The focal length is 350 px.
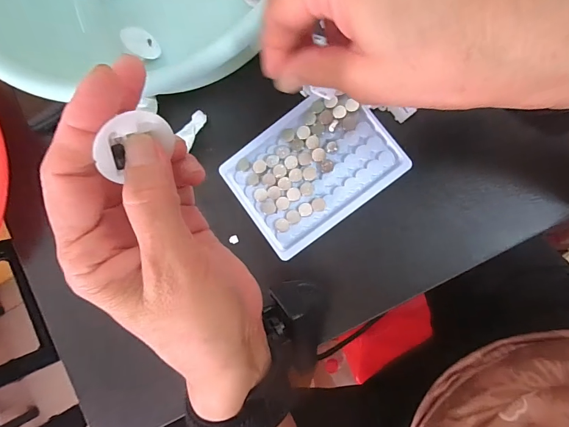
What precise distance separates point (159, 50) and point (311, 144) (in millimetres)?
165

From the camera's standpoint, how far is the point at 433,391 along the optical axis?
33.2 centimetres

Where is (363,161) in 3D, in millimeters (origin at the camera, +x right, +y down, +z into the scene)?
(65, -43, 286)

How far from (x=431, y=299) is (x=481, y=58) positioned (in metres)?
0.435

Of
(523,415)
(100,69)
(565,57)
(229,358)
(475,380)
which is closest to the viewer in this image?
(565,57)

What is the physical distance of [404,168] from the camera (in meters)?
0.275

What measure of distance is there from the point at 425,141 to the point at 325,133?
275 millimetres

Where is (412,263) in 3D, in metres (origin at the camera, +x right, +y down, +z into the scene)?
(0.202, 0.079, 0.545)

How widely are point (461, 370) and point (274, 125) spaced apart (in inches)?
11.38

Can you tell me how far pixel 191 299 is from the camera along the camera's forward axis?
0.476ft

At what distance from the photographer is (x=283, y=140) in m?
0.299

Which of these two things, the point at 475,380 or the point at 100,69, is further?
the point at 475,380

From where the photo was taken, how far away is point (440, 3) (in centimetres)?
11.6

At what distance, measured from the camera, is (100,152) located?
14.5 centimetres

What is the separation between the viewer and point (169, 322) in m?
0.149

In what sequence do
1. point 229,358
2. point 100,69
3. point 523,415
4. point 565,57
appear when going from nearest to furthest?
point 565,57
point 100,69
point 229,358
point 523,415

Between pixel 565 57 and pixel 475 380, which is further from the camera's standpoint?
pixel 475 380

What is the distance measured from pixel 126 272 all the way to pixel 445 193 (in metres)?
0.472

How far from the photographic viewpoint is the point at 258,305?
0.192 meters

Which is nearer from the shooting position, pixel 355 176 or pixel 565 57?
pixel 565 57

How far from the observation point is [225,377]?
0.544ft

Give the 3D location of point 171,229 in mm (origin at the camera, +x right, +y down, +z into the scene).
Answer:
(-45, 6, 145)

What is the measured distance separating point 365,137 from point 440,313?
0.320m
